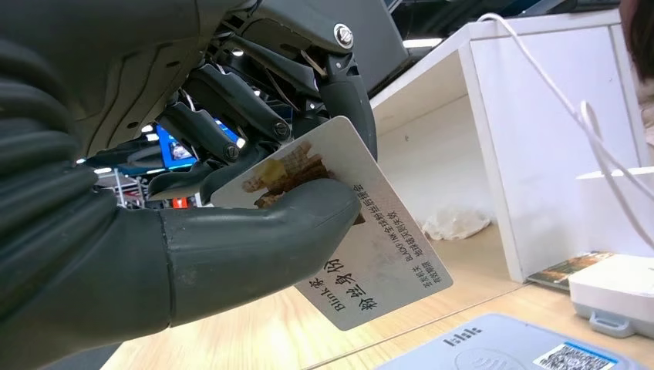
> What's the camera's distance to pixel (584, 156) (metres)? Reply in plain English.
Pixel (584, 156) has a depth from the camera of 0.328 metres.
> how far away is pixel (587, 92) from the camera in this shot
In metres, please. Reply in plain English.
Pixel (587, 92) sits 0.334 metres from the camera.
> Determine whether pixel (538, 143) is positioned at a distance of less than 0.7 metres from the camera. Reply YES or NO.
YES.
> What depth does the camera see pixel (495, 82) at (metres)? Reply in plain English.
The estimated depth of pixel (495, 82) from the camera is 0.303 metres.
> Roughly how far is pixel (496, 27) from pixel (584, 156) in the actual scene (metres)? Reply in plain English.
Pixel (496, 27) and pixel (584, 156) are 0.157 metres apart.
